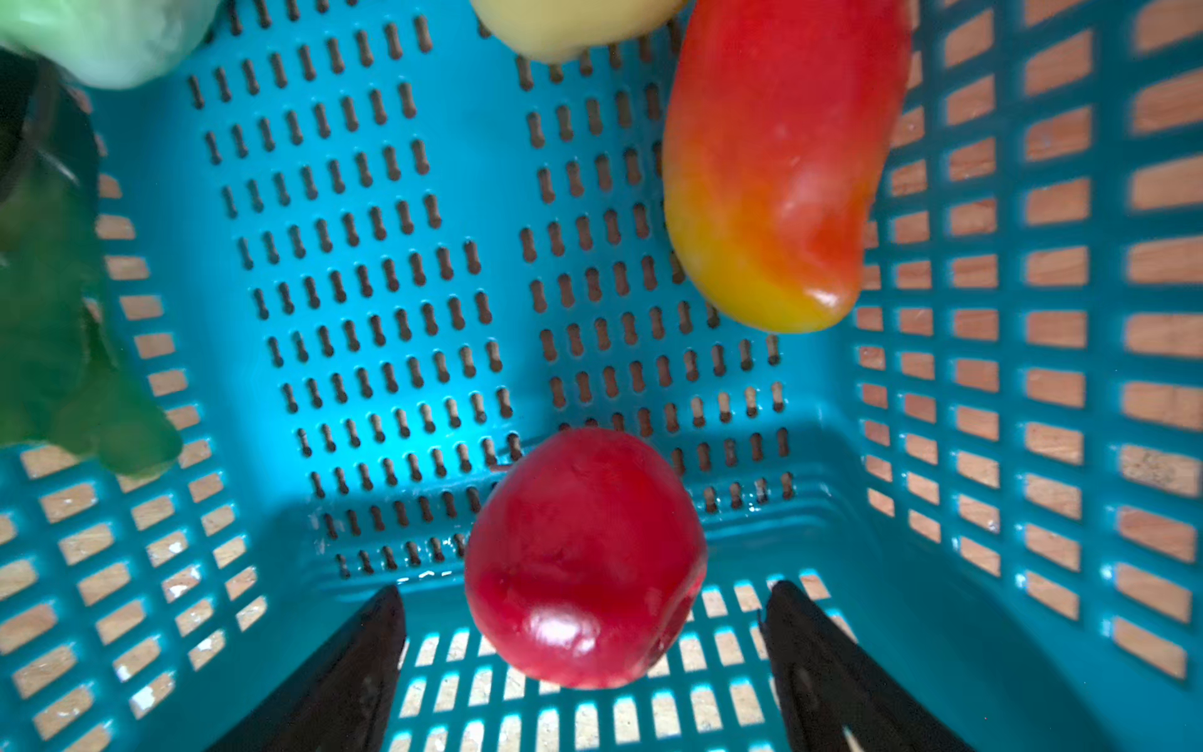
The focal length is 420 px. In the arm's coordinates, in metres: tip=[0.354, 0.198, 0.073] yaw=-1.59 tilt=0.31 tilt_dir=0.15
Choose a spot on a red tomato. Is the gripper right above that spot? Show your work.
Red tomato: pixel (583, 559)
Where the gripper would land: (583, 603)
Gap right in the image ~ 0.000 m
Gap up in the image ~ 0.011 m
Image right, in the arm's axes = (cos(yaw), sin(yaw)) = (cos(-1.59), sin(-1.59)) = (-0.019, -1.000)
Image up, in the arm's axes = (-sin(yaw), cos(yaw)) = (1.000, -0.019)
Move = gap right * image right + gap up * image up = 0.000 * (-0.019, -1.000) + 0.011 * (1.000, -0.019) = (0.011, 0.000) m
Target = tip + move = (0.354, 0.198) + (0.011, 0.000) = (0.365, 0.198) m
Distance to move = sqrt(0.011**2 + 0.000**2) = 0.011 m
Lined up (within 0.02 m)? 0.011 < 0.02, so yes
